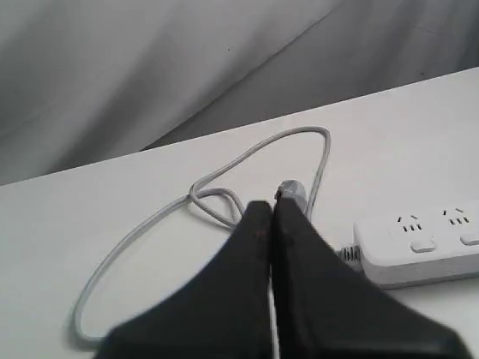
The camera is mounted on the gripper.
Query: Is the fingertip distance to the plug seen at <290, 189> shorter than 200 millimeters?
Result: No
